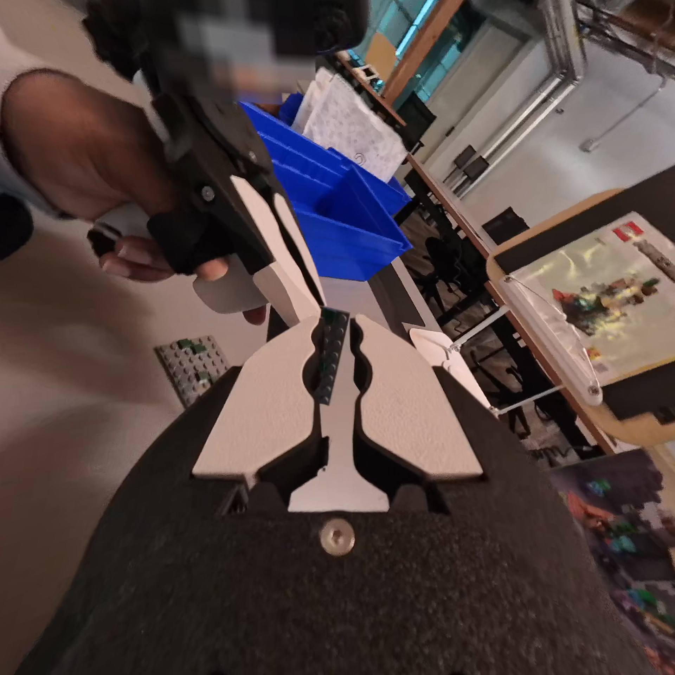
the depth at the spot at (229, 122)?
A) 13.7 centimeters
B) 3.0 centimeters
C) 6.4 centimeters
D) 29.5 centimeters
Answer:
A
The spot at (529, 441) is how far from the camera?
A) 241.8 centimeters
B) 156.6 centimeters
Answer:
A
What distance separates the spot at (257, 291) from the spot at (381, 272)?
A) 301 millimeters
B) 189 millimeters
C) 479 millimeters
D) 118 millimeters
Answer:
C
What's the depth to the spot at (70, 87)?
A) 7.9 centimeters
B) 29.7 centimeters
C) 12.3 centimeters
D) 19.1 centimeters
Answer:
C
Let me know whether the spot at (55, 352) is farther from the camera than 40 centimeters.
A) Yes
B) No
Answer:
B
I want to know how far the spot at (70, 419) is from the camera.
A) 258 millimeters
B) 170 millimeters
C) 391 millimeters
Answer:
B
